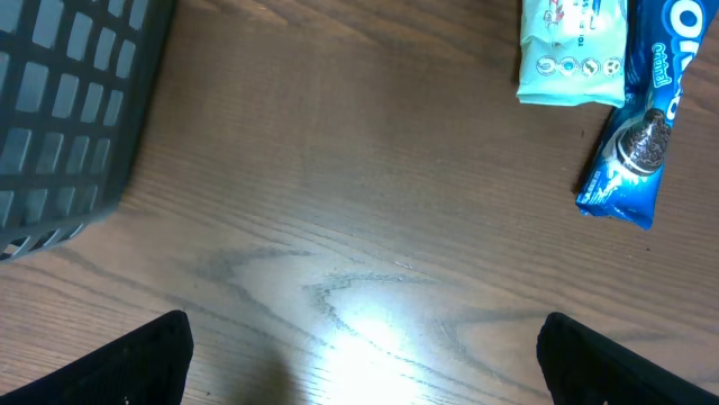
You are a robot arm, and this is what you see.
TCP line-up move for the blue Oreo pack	right: 20.9 cm, up: 7.3 cm
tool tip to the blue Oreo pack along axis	20.2 cm
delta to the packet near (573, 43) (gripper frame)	right: 15.2 cm, up: 6.1 cm, forward: 21.2 cm
